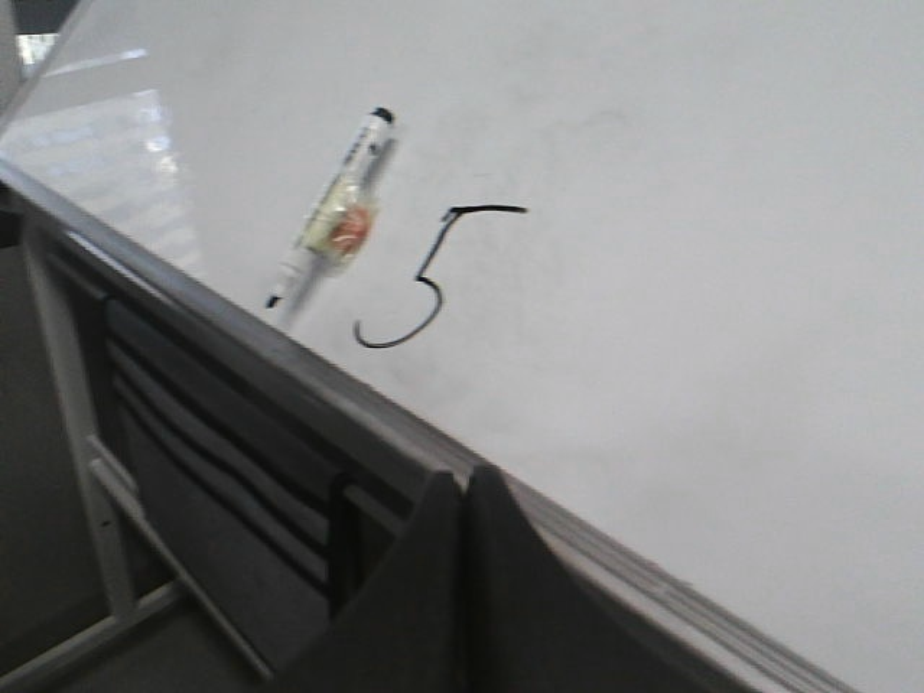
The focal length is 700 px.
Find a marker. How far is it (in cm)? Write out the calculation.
Position in the image: (335, 231)
Edges: (317, 203), (367, 232)
Size in pixels = √((367 − 317)² + (232 − 203)²) = 58 px
Physical size ≈ 3.2 cm
Distance = focal length × physical size / size in pixels = 700 × 3.2 / 58 = 38.6 cm
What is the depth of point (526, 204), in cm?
35.5
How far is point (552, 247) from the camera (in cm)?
33.8
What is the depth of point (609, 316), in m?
0.31
